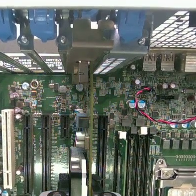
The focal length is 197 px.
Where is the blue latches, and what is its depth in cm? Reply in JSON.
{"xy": [43, 22], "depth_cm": 8.9}
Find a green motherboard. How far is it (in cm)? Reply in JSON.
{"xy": [35, 95], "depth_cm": 21.5}
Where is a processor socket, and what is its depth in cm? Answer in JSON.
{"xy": [184, 190], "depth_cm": 21.8}
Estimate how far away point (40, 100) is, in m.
0.21
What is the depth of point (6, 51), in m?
0.11
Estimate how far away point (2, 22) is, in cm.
8.9
